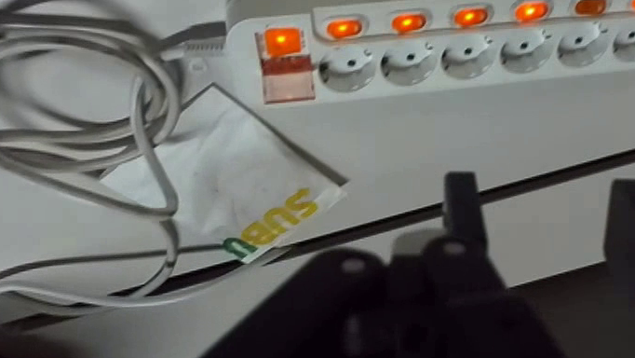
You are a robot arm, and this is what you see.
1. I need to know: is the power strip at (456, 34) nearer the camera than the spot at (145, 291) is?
Yep.
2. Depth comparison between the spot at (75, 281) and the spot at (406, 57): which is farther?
The more distant is the spot at (75, 281).
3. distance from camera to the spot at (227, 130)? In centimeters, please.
About 53.3 cm from the camera.
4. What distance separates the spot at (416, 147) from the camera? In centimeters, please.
About 57.1 cm from the camera.
